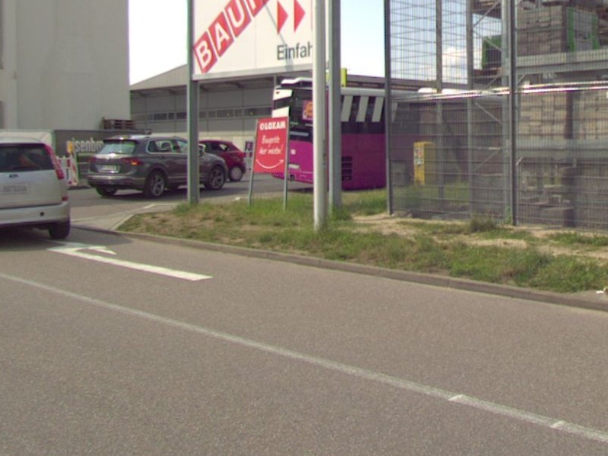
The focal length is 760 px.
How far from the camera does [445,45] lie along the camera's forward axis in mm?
13472

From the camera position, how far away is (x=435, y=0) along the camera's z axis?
43.4 ft

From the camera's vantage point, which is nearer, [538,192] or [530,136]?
[530,136]

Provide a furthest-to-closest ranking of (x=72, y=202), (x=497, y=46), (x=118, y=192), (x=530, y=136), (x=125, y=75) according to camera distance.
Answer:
(x=125, y=75), (x=118, y=192), (x=497, y=46), (x=72, y=202), (x=530, y=136)

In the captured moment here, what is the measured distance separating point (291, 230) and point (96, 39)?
28.2 meters

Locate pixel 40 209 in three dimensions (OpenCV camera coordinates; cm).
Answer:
(-373, -30, 1178)

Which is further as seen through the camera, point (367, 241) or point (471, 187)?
point (471, 187)

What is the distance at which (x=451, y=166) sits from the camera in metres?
11.7

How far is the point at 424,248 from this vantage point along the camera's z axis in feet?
30.9

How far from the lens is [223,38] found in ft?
47.8

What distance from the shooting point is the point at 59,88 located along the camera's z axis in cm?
3561

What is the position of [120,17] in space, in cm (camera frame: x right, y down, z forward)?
(-871, -989, 3769)

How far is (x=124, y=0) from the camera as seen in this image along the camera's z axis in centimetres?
3771

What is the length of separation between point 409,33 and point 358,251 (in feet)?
13.5

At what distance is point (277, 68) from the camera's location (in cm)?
1338

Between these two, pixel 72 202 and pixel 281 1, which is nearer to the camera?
pixel 72 202

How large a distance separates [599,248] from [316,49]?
4.59 m

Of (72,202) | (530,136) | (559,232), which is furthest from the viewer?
(72,202)

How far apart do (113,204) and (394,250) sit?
12706 millimetres

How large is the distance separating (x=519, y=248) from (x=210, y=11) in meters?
8.54

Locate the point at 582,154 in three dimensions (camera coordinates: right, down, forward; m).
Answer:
(3.99, -1.00, 10.43)

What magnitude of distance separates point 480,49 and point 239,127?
3463 centimetres

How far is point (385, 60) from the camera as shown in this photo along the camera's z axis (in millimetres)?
12545
